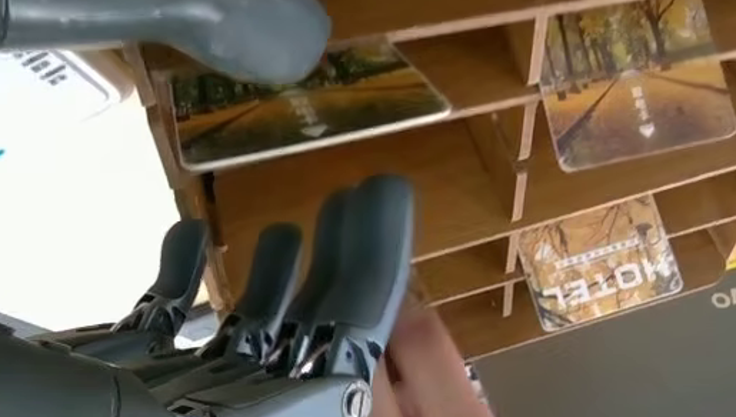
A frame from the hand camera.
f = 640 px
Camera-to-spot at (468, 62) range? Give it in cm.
19.0 cm
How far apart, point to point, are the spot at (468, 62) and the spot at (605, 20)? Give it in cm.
3.9 cm
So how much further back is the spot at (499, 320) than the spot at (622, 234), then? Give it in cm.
5.0 cm
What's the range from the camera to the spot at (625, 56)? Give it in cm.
18.7 cm
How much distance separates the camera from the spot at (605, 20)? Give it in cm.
18.7 cm
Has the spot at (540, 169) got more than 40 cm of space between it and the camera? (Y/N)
N
